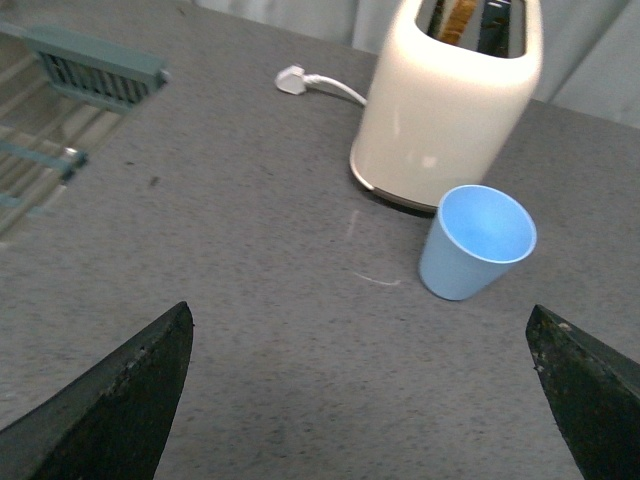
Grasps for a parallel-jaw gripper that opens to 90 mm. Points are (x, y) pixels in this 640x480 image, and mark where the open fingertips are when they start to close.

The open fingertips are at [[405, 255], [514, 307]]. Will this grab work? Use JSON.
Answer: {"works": false, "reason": "slips"}

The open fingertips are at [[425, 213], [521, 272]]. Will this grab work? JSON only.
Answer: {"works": true}

